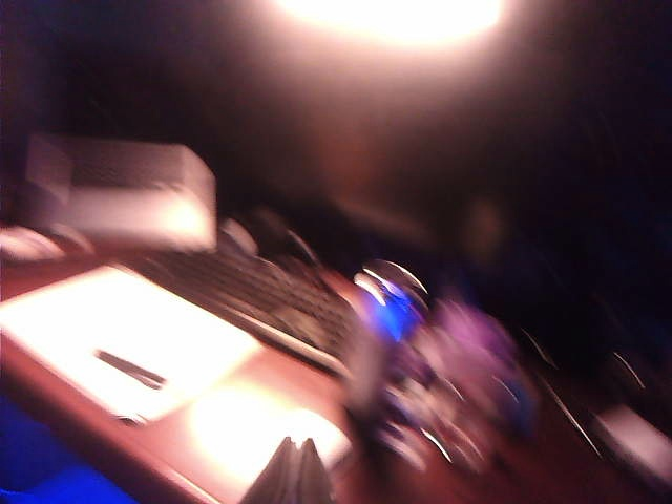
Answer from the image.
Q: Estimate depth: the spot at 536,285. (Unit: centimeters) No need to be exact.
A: 109
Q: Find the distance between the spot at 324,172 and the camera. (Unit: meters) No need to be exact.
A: 0.94
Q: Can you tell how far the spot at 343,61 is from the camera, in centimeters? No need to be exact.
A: 85
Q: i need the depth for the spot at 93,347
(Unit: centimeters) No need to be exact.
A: 64
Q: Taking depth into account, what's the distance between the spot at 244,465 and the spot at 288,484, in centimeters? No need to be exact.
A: 50
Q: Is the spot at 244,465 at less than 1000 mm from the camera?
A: yes
